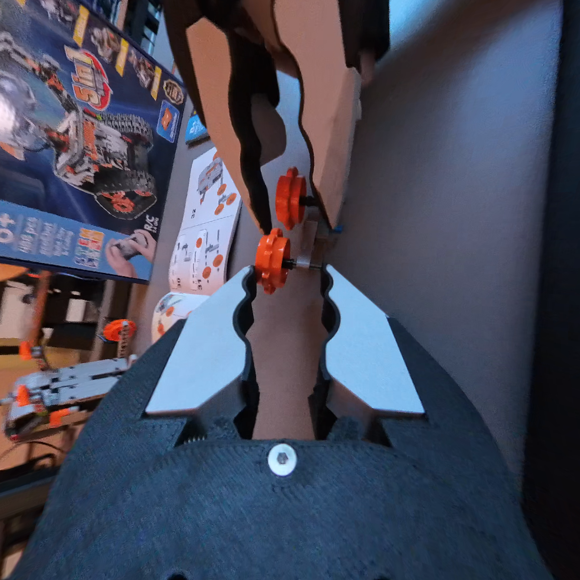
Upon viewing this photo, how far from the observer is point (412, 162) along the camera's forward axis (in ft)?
0.46

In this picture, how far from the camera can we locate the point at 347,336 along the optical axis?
85 millimetres

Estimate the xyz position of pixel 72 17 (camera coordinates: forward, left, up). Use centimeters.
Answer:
(28.2, 25.2, 31.6)

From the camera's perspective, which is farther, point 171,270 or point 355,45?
point 171,270

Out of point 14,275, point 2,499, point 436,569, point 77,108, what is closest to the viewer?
point 436,569

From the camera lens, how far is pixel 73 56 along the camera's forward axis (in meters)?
0.29

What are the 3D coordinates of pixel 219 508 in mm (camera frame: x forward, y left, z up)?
(44, 13, -39)

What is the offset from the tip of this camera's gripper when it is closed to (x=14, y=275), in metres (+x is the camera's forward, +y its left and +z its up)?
(0.178, 0.374, 0.005)

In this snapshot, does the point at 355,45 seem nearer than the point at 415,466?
No

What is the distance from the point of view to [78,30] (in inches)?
11.28

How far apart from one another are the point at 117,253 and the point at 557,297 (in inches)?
16.60

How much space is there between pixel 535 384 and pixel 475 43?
169 millimetres

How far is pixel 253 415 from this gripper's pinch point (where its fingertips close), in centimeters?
12.1

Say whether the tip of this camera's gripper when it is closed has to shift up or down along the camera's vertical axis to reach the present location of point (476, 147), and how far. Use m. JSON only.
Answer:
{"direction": "up", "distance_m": 0.056}

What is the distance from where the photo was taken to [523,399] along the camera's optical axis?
96mm

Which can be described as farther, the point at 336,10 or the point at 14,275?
the point at 14,275

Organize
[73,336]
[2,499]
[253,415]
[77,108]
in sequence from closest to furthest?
[253,415] < [77,108] < [2,499] < [73,336]

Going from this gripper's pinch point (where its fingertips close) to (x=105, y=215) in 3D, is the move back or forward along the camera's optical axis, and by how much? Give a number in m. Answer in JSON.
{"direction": "forward", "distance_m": 0.171}

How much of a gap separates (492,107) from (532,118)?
19 millimetres

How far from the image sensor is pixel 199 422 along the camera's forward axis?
0.06m

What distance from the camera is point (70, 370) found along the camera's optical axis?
319mm

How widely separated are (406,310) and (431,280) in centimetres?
1.9

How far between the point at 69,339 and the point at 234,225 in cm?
163.9

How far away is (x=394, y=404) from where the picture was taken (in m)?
0.06

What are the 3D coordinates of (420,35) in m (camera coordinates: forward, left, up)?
(0.149, -0.080, 0.156)

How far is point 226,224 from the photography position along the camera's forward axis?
0.25m
